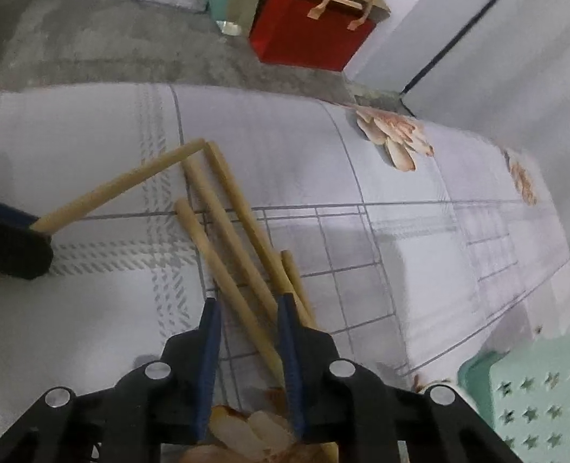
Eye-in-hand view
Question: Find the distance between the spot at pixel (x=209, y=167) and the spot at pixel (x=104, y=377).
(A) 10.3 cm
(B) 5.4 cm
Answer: (A)

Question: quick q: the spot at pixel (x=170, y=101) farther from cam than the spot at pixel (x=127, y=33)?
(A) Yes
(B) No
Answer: (B)

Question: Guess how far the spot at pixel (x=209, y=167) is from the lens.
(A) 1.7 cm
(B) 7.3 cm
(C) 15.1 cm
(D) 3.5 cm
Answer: (C)

